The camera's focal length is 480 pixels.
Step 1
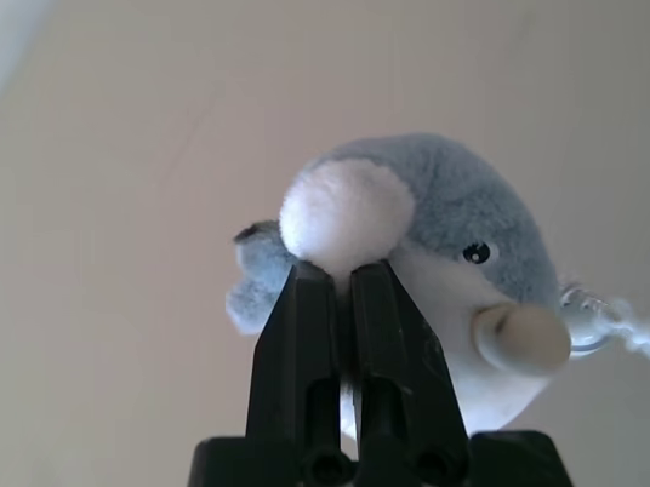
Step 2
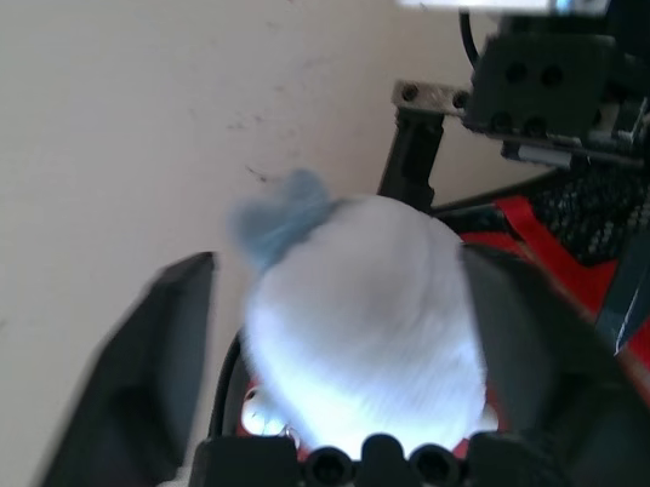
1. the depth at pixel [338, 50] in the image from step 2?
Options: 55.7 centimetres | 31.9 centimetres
31.9 centimetres
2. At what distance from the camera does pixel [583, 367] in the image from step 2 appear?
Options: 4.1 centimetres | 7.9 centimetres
7.9 centimetres
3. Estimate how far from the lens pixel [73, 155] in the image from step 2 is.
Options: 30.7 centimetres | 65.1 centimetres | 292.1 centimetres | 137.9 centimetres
30.7 centimetres
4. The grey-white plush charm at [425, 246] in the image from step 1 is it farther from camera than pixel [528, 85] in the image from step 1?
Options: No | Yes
No
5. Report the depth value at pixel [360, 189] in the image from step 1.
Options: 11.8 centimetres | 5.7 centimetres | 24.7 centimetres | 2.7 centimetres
11.8 centimetres
